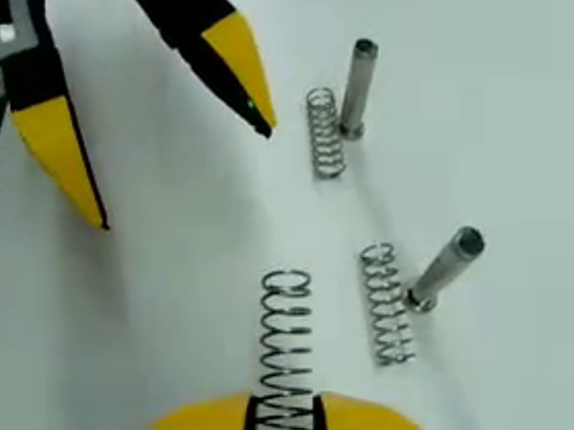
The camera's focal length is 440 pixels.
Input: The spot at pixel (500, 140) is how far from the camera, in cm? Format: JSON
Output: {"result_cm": 23.4}
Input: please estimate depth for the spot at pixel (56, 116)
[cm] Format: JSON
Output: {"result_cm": 12.8}
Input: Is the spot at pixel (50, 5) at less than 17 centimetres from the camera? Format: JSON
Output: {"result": false}
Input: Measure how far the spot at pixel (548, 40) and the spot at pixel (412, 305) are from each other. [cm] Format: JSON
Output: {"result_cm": 26.7}
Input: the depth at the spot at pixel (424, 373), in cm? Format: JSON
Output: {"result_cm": 17.0}
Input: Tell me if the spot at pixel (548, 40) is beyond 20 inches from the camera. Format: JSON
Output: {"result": false}
